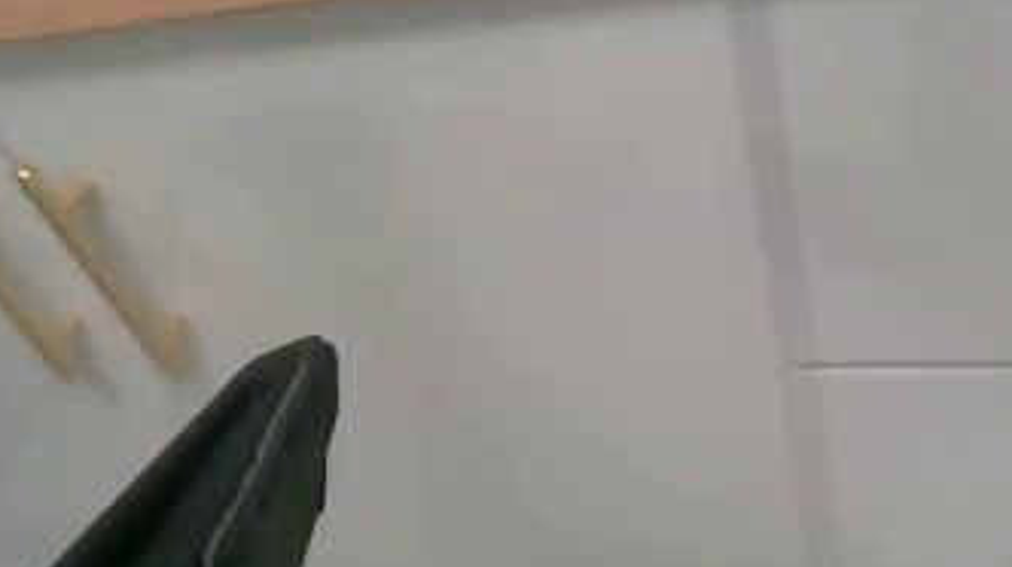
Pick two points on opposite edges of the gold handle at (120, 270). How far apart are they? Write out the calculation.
Physical size ≈ 11.7 cm
Edge pixels: (56, 186), (188, 358)
Size in pixels = sqrt((188 - 56)^2 + (358 - 186)^2) = 217 px
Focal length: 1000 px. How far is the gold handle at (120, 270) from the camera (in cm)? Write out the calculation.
Distance from the camera = focal length * physical size / size in pixels = 1000 * 11.7 / 217 = 53.9 cm
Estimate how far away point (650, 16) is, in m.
0.386
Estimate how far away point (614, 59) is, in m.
0.401
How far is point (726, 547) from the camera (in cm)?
62.4
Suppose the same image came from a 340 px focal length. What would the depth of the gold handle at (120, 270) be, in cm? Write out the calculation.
Distance from the camera = focal length * physical size / size in pixels = 340 * 11.7 / 217 = 18.3 cm
